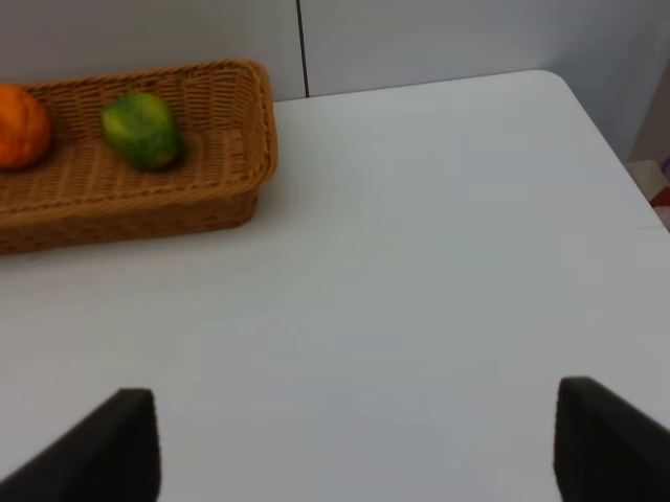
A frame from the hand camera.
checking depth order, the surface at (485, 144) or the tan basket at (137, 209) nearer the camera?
the tan basket at (137, 209)
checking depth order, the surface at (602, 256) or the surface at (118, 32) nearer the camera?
the surface at (602, 256)
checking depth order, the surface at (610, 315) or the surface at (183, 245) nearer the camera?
the surface at (610, 315)
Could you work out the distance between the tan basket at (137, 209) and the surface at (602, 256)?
35.6 centimetres
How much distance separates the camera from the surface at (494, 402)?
40.8 centimetres
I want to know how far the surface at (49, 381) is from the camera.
44.8 centimetres
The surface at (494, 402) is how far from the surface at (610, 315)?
11.3 centimetres
